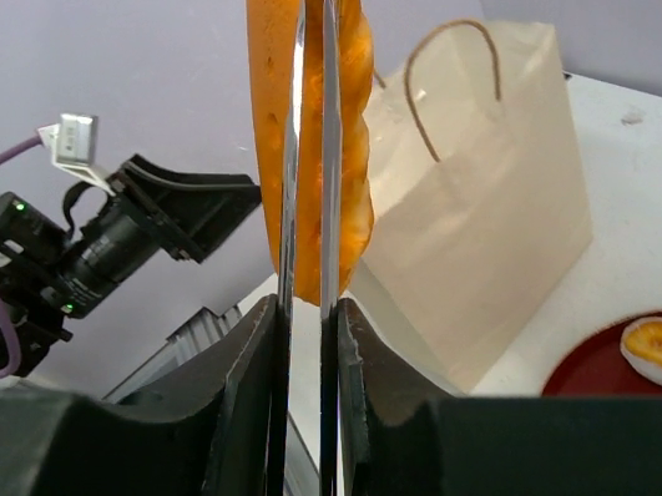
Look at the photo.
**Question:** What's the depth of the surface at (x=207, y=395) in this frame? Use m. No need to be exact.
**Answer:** 0.07 m

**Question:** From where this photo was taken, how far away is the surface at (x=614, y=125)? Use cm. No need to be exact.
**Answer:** 71 cm

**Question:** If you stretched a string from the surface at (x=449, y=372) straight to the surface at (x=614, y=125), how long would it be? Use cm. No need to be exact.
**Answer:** 46 cm

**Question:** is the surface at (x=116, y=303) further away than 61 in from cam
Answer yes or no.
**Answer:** No

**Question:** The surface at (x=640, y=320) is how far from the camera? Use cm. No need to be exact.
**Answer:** 50 cm

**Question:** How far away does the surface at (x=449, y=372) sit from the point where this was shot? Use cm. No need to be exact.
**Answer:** 54 cm

